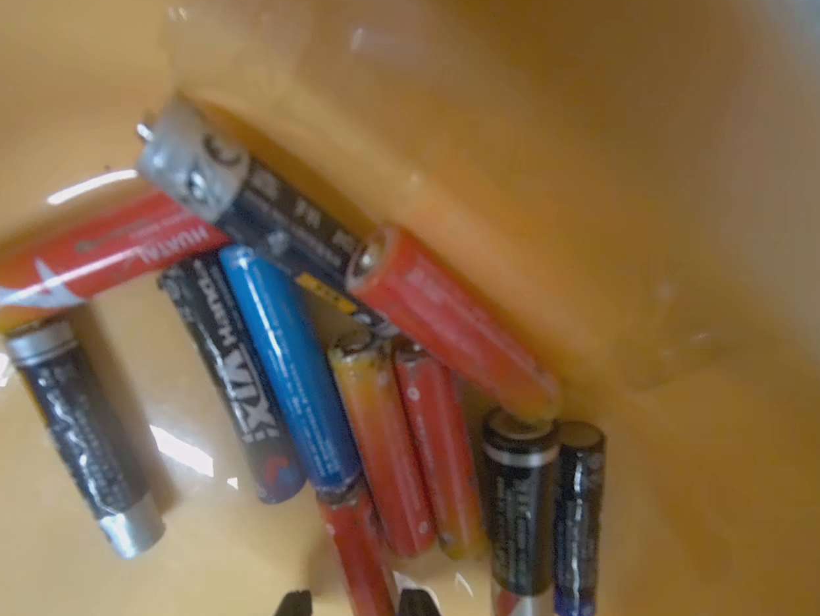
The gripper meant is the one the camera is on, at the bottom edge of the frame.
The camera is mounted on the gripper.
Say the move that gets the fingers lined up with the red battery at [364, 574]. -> 0.2 centimeters to the right / 1.0 centimeters up
